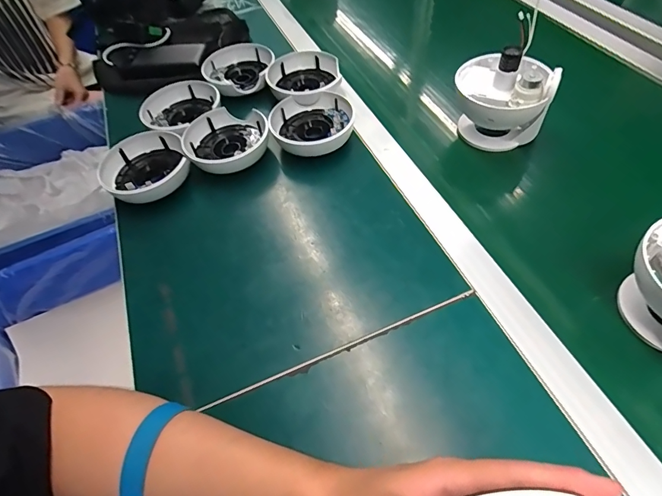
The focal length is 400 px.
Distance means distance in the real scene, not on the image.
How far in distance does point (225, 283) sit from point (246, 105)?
0.332 meters

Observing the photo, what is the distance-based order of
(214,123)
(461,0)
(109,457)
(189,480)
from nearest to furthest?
1. (189,480)
2. (109,457)
3. (214,123)
4. (461,0)

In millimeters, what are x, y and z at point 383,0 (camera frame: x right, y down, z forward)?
(144, -681, 1099)

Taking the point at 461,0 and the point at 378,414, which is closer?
the point at 378,414

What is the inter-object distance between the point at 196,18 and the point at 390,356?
0.823m

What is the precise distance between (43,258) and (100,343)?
24.2cm

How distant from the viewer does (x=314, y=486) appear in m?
0.263

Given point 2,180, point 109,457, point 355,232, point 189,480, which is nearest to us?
point 189,480

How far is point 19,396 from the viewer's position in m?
0.306

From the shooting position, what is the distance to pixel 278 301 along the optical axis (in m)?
0.426

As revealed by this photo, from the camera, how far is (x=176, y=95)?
630 mm

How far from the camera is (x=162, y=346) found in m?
0.412

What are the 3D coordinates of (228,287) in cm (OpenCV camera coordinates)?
(-11.5, 4.4, 44.8)

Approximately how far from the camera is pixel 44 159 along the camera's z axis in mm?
961

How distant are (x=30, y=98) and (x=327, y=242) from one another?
0.947 m

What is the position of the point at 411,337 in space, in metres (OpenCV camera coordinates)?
(0.079, 0.087, 0.391)

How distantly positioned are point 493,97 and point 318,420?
433mm

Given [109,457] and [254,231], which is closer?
[109,457]

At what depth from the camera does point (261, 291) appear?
1.441 feet

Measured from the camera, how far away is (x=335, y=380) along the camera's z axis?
374 mm

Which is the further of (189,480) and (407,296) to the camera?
(407,296)

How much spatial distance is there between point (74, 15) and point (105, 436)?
1064 mm

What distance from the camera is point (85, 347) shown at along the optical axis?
850 mm
